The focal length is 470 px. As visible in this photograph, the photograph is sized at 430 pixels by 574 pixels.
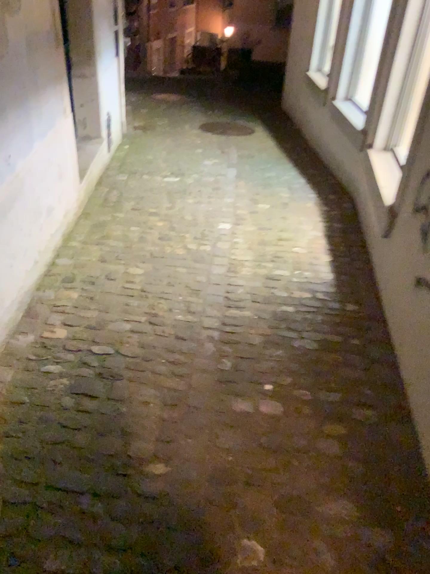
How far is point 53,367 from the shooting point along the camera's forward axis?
1.82 m

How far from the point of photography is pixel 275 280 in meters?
2.53

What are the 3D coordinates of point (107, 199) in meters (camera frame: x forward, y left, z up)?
(3.44, 0.77, 0.59)

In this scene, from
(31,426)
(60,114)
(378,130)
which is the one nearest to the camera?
(31,426)

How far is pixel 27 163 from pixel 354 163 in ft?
9.08

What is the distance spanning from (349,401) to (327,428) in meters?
0.17

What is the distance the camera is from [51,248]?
250 cm

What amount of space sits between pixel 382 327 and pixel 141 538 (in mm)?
1415

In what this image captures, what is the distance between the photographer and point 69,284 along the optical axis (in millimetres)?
2355

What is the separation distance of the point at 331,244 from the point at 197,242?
83cm

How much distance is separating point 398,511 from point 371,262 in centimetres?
162

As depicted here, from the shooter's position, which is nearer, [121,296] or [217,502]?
[217,502]

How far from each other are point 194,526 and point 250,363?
2.44 feet

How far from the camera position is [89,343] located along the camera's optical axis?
1.97 metres

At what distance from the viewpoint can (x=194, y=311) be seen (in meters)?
2.23

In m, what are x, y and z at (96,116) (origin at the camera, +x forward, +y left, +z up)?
(3.95, 0.98, 1.37)

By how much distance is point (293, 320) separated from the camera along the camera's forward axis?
86.6 inches

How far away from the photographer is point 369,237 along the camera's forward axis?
296 centimetres

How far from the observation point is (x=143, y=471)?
56.9 inches

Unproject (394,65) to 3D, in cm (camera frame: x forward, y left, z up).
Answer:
(318, -121, 145)

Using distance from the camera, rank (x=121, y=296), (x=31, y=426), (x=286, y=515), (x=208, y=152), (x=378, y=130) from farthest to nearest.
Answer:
(x=208, y=152)
(x=378, y=130)
(x=121, y=296)
(x=31, y=426)
(x=286, y=515)

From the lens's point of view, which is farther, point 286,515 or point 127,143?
point 127,143

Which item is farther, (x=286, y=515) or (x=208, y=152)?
(x=208, y=152)
